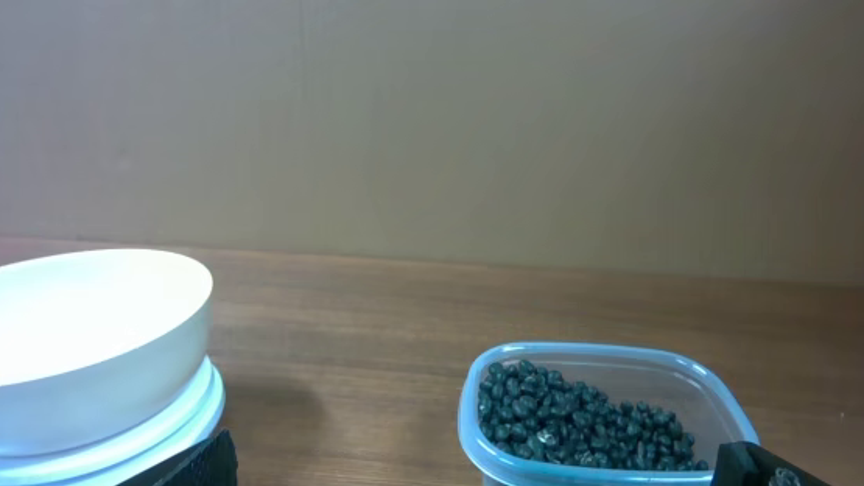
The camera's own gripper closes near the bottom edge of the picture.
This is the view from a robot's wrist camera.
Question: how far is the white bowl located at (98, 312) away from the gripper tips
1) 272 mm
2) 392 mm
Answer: 2

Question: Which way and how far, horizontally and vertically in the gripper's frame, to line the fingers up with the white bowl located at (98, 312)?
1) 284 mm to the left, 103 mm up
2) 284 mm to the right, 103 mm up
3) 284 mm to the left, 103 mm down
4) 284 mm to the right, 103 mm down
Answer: 3

